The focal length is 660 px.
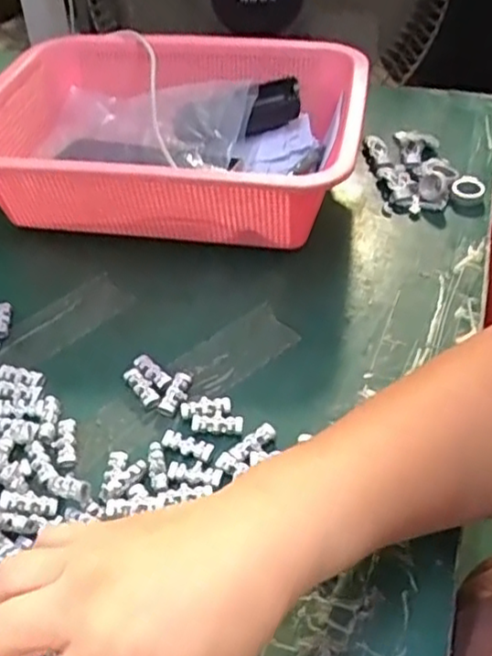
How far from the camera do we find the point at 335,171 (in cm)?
43.4

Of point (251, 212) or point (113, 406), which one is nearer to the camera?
point (113, 406)

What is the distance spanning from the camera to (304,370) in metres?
0.424

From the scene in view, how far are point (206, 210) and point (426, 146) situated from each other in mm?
231

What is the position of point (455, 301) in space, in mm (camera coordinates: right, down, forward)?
(147, -18, 472)

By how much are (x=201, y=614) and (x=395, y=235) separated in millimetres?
368

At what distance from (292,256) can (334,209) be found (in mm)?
77

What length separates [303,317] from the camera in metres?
0.463

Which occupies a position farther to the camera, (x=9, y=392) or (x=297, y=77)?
(x=297, y=77)

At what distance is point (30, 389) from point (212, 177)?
7.05 inches

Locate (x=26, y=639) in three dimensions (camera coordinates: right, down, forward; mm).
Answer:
(-80, 114, 235)

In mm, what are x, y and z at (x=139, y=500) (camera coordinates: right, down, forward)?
(-56, 90, 341)

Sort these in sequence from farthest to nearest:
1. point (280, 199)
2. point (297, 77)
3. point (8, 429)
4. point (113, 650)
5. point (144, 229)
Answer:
point (297, 77), point (144, 229), point (280, 199), point (8, 429), point (113, 650)

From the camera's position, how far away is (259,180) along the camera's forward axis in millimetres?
435

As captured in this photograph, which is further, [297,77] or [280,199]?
[297,77]

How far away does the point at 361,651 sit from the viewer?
0.984 ft

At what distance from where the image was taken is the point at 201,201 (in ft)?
1.519

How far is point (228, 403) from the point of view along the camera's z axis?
395 millimetres

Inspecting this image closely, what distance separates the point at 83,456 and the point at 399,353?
0.208 meters

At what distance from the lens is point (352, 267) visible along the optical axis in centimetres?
49.3

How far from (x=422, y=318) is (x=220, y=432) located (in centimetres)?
16.7

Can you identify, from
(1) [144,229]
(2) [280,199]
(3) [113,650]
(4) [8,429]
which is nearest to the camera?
(3) [113,650]

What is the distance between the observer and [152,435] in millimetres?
388
